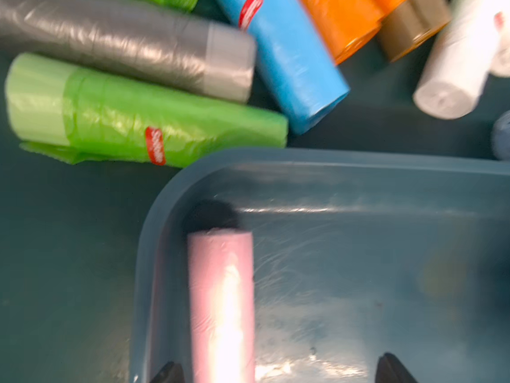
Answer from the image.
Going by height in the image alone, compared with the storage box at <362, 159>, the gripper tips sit lower.
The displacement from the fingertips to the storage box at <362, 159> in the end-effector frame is 0.046 meters to the right, 0.031 meters up and 0.087 meters forward.
